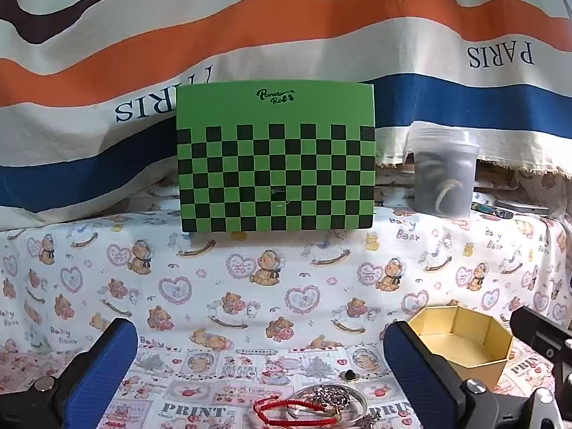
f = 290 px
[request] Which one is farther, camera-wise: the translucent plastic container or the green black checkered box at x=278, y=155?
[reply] the translucent plastic container
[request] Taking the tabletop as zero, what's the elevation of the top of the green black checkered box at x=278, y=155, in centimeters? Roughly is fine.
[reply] roughly 26 cm
